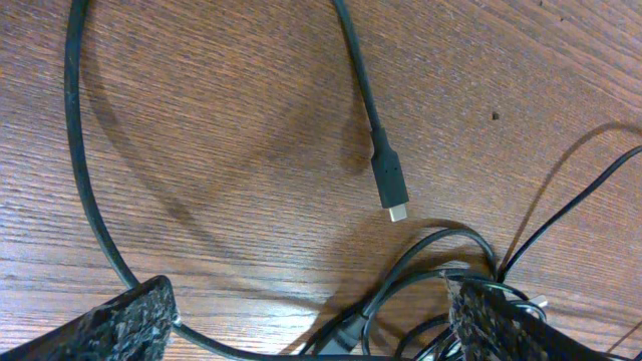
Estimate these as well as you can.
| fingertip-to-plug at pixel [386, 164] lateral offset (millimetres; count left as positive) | -31 |
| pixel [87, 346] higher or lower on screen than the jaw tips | lower |
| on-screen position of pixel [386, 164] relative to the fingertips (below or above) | above |
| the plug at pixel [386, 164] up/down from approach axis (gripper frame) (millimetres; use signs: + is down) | -13 |
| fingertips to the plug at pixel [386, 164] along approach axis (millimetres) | 68 |
